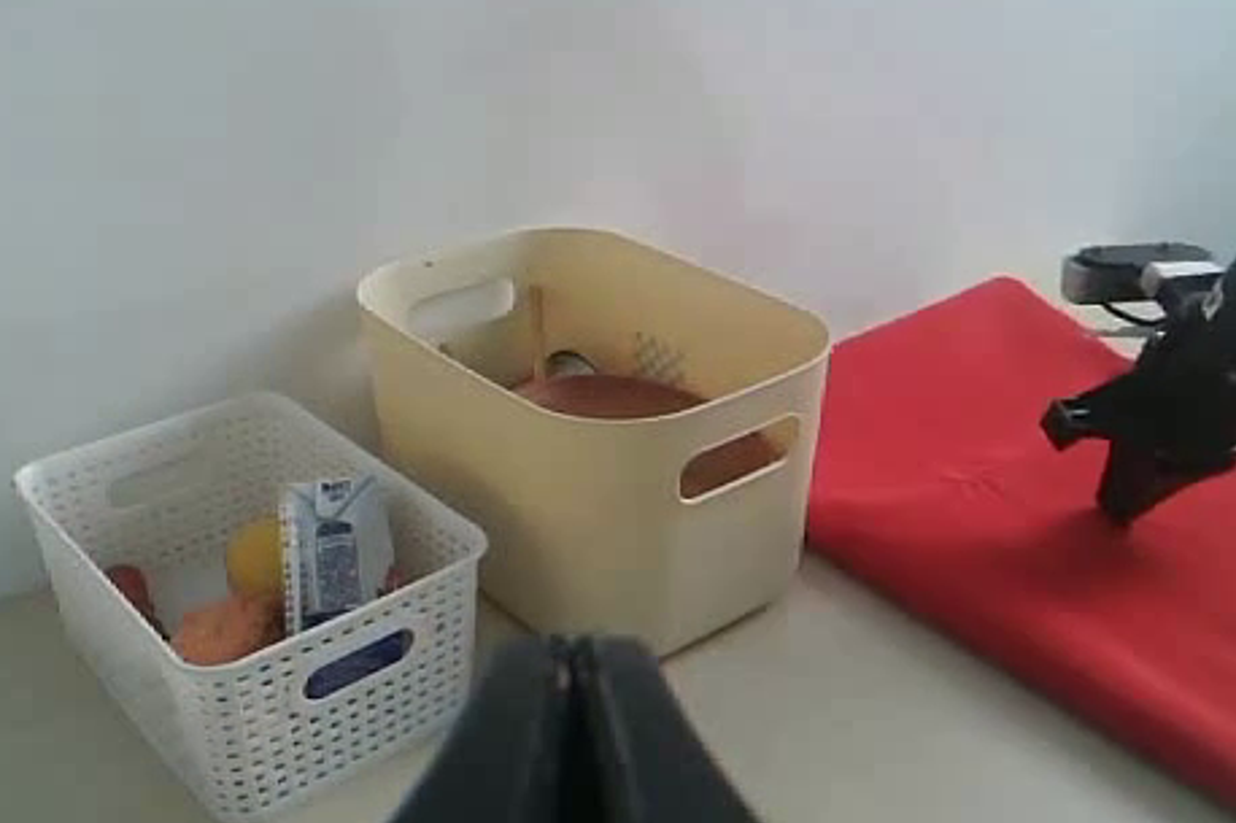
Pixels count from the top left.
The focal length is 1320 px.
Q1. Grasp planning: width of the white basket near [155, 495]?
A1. 171 millimeters.

